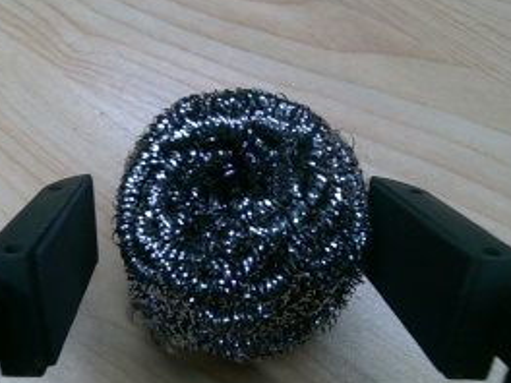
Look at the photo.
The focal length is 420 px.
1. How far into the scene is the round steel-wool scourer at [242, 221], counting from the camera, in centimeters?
8 centimeters
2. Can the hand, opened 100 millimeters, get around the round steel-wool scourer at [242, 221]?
yes
